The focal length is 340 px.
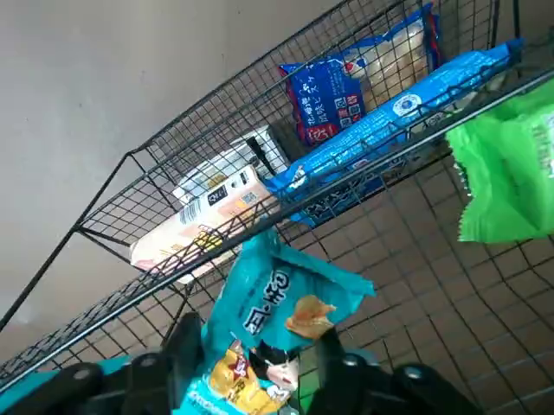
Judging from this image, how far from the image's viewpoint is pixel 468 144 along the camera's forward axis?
11.4 cm

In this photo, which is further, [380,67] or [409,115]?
[380,67]

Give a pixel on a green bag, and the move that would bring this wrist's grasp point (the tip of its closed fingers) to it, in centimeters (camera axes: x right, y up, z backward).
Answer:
[511,172], offset (8.8, 6.7, 4.2)

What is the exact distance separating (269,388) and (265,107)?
15.64 inches

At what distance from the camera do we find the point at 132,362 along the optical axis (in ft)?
0.340

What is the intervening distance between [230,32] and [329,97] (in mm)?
162

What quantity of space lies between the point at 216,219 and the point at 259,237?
18.5 cm

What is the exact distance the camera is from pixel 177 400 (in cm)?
11.4

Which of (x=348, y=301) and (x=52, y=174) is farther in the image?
(x=52, y=174)

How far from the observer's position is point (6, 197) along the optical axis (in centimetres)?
54.4

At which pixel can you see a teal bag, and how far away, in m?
(278, 303), 0.135 m

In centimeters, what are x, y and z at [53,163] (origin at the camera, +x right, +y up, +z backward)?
(-35.1, 7.1, -51.8)

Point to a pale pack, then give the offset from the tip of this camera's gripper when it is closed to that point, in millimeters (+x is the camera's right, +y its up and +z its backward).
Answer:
(213,203), offset (-51, 60, -156)

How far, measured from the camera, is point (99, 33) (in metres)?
0.451

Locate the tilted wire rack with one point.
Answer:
(416, 259)

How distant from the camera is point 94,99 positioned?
0.481 meters

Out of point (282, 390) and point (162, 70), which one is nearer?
point (282, 390)

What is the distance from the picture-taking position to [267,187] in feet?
1.012

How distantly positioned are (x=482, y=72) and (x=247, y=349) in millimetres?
256

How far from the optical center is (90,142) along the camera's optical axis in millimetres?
503

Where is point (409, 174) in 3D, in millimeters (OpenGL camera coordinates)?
(130, 35, -333)
